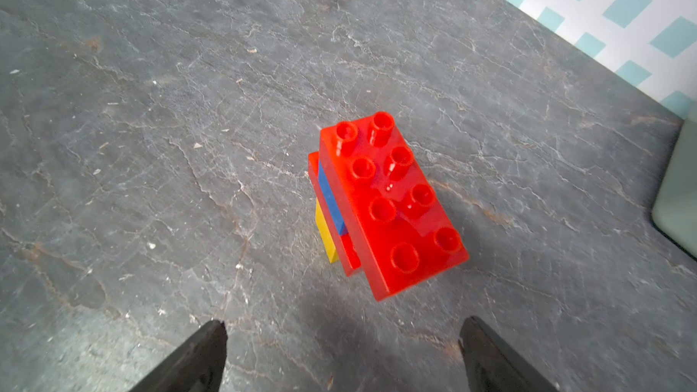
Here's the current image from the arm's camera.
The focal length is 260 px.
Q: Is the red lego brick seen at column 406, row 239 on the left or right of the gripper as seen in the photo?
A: Right
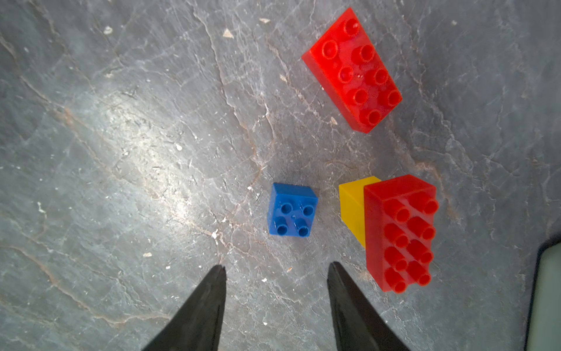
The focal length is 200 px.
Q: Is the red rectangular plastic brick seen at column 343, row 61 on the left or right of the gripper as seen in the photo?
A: Right
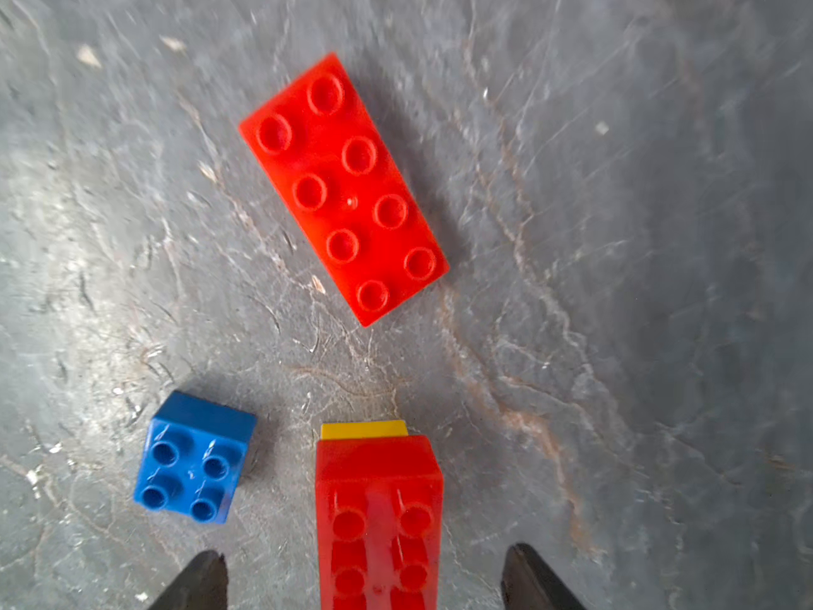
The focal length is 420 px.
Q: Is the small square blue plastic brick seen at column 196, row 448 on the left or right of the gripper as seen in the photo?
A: Left
